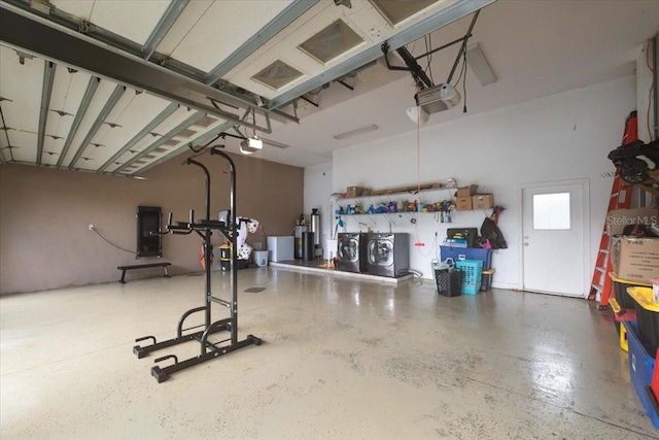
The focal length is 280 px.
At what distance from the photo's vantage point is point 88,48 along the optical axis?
1.97m

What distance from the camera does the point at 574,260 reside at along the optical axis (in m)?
4.50

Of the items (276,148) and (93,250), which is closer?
(93,250)

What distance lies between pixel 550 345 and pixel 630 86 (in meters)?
4.14

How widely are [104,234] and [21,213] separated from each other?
132cm

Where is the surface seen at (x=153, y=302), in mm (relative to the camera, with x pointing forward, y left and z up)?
(4492, 2834, -1330)

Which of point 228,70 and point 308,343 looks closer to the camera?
point 228,70

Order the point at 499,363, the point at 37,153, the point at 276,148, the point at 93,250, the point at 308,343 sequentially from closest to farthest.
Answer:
the point at 499,363 < the point at 308,343 < the point at 37,153 < the point at 93,250 < the point at 276,148

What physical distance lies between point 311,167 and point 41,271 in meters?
7.38

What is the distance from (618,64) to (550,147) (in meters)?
1.30

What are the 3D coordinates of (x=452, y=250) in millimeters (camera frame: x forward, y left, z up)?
(5520, -2440, -613)

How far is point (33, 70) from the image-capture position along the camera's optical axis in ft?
6.98

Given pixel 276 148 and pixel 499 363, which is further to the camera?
pixel 276 148

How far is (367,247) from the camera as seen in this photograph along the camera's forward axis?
6.51 meters

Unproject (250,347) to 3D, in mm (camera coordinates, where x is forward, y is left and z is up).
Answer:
(2752, 779, -1262)

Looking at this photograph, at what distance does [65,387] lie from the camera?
2102 millimetres

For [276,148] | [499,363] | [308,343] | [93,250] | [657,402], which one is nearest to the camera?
[657,402]

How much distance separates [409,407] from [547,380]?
1.17m

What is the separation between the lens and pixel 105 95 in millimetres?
2584

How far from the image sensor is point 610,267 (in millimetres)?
3818

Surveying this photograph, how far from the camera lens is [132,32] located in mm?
1633

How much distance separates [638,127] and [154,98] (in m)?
5.93

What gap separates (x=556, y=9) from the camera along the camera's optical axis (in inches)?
110
